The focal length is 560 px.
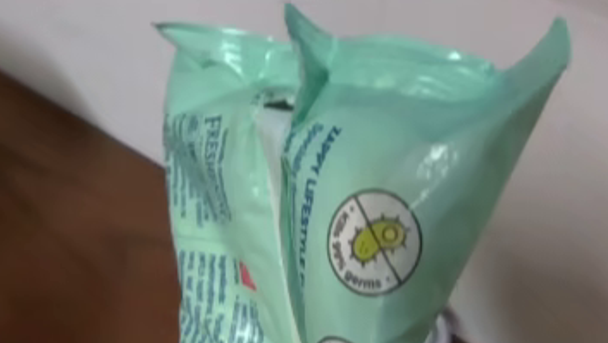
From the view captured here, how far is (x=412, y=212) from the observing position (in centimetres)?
7.7

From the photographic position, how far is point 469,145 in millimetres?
77

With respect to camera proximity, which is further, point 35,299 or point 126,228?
point 126,228

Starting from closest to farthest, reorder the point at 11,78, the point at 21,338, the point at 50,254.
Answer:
1. the point at 21,338
2. the point at 50,254
3. the point at 11,78

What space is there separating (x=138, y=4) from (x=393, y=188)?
463mm

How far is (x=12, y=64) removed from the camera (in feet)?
2.385

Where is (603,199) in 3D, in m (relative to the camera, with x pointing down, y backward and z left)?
(0.017, -0.339, -0.189)

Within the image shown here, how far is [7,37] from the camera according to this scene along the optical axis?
681 millimetres

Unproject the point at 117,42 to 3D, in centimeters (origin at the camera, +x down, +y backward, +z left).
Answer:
(-12.2, -54.7, 17.4)

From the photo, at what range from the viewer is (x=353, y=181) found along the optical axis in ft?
0.264

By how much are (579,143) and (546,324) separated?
0.188m

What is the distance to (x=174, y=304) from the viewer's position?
544 mm

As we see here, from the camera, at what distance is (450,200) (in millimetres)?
77

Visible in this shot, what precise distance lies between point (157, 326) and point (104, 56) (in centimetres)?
27.3

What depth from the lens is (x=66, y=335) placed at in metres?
0.519

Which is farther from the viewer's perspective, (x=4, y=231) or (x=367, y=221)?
(x=4, y=231)

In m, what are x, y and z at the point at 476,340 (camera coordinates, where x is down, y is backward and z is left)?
(0.162, -0.519, -0.166)

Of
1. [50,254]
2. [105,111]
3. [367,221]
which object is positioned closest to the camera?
[367,221]

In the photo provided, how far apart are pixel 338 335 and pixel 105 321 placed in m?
0.501

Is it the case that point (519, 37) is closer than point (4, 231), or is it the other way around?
point (519, 37)

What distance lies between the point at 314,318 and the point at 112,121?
0.626m

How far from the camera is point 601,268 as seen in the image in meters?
0.371
